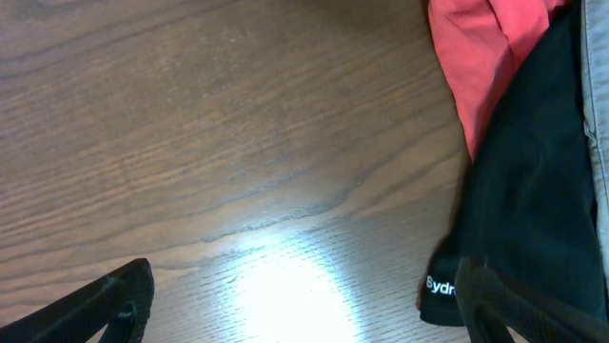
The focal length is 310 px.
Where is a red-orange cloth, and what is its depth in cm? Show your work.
Pixel: (487, 31)
Edge pixels: (430, 25), (512, 74)
Apparent span = √((512 − 430)² + (74 − 25)²) = 96 px
Physical span ≈ 7.1 cm
Depth = focal length × physical span ÷ apparent span = 310 × 7.1 ÷ 96 = 22.9 cm
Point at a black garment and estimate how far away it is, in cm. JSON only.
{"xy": [523, 228], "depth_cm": 23.4}
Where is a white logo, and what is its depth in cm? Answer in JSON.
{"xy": [444, 287], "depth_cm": 25.0}
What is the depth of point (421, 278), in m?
0.26
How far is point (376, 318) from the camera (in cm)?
26.8
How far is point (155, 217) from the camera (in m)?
0.26
